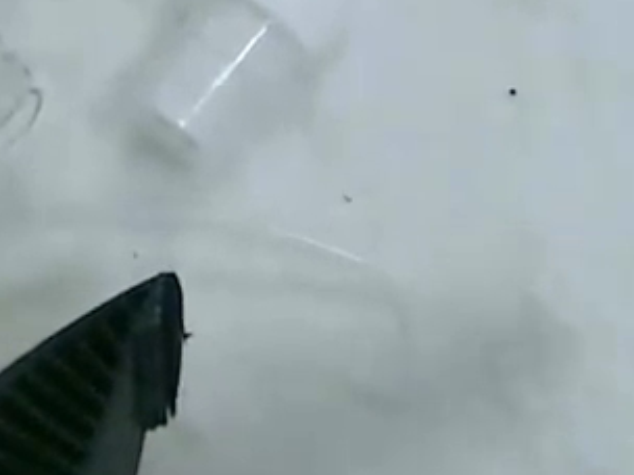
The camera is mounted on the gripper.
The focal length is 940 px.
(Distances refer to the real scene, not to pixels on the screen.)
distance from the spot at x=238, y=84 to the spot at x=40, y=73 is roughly 3.8 cm
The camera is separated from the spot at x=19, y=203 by 15.9 cm.
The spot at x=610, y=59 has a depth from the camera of 16.2 cm.
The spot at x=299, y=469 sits 15.3 cm from the camera.
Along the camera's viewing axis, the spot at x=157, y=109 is 15.2 cm out.
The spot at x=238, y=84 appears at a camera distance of 15.2 cm.
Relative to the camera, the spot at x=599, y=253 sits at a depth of 15.8 cm.
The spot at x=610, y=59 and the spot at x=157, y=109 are 7.7 cm apart.
